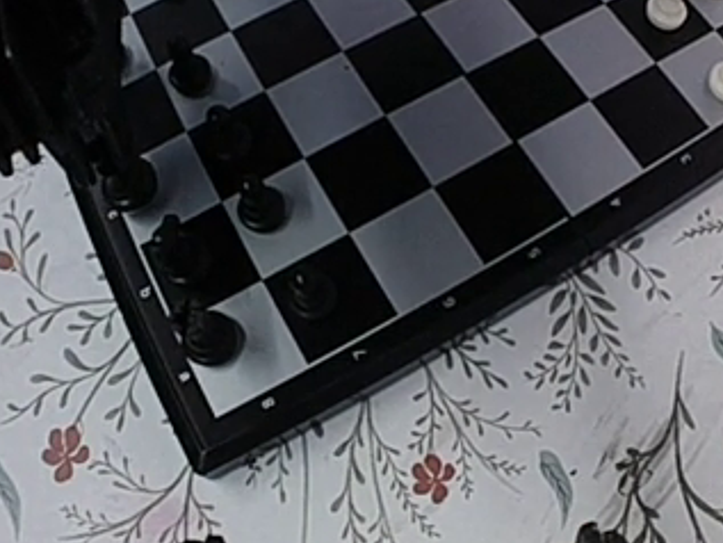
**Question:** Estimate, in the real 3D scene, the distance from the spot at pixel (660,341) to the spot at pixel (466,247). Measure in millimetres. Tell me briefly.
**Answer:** ~73 millimetres

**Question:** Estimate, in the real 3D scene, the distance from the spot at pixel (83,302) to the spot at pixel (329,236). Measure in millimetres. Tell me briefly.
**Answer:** ~94 millimetres

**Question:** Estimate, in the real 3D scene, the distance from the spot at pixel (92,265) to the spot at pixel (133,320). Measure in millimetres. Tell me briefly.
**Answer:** ~39 millimetres

